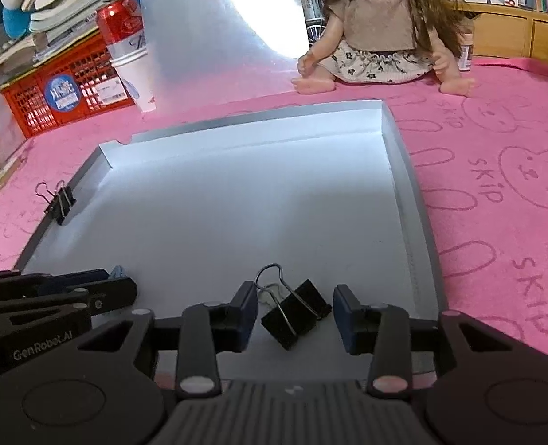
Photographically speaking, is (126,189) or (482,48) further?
(482,48)

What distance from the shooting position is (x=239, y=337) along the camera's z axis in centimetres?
9.7

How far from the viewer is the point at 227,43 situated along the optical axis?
15.52 inches

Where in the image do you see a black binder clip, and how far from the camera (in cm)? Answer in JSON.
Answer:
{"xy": [294, 318], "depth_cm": 16.7}

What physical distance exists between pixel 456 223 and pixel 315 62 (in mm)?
277

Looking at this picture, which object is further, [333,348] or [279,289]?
[279,289]

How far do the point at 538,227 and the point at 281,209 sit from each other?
19.0 centimetres

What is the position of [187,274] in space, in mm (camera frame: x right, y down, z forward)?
(-59, 35, 217)

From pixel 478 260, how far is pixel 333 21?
33.7 centimetres

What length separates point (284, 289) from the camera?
7.56 inches

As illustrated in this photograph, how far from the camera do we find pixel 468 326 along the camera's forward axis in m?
0.074

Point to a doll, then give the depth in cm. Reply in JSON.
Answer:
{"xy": [382, 12], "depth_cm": 31.8}

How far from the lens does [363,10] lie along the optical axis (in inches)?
12.84

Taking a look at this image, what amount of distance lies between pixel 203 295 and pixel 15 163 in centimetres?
53.0

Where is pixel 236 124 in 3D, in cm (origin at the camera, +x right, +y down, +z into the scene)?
(-3.5, -9.1, 29.7)

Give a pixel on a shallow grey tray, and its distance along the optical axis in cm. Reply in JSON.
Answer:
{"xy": [219, 212], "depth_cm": 25.1}

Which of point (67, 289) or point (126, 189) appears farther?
point (126, 189)

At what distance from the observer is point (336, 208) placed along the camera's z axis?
22.8cm

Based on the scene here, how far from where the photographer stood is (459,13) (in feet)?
1.017

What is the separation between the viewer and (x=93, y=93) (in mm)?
512
